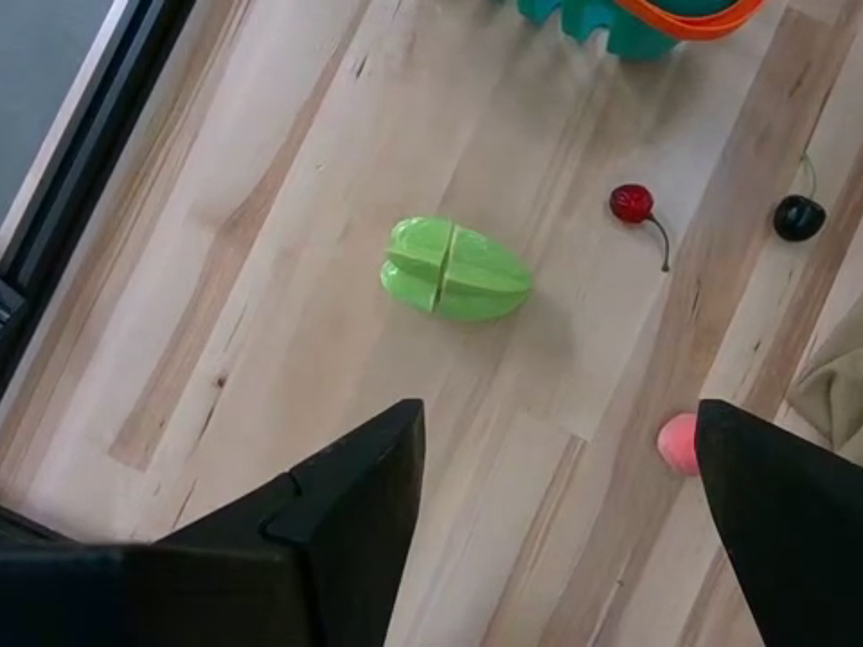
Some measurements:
[request] Held up at the same distance, which would hide a smaller area of the wall behind it, the dark ball or the light green ridged fruit at pixel (453, 275)?
[reply] The dark ball.
[request] Suppose a gust pushed the dark ball leftward in the camera's view. Would that bring it nearer to the light green ridged fruit at pixel (453, 275) side to side?
[reply] Yes.
[request] If the red cherry at pixel (630, 200) is tapped gently on its right side as the camera sees it, so it shifts a bit, are the dark ball and the red cherry at pixel (630, 200) closer together or further apart afterwards?
[reply] Further apart.
[request] If this photo were flipped top-to-bottom, would the red cherry at pixel (630, 200) appear to the left or right of the light green ridged fruit at pixel (453, 275)?
[reply] Right.
